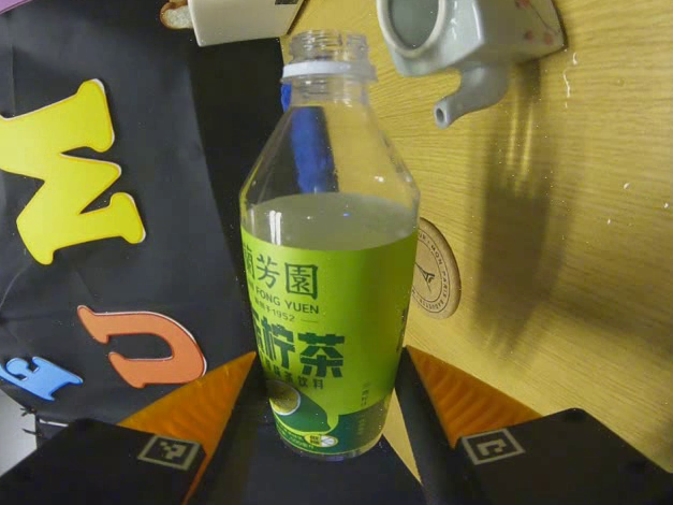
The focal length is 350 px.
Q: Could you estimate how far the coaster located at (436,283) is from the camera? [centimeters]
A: approx. 28.3 cm
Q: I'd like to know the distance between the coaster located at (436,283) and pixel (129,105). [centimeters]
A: approx. 60.8 cm
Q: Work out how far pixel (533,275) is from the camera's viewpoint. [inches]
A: approx. 7.0 in
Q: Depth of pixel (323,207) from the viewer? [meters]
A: approx. 0.092 m
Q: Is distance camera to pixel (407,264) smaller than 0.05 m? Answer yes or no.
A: no
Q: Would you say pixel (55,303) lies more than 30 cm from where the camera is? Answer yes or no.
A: yes
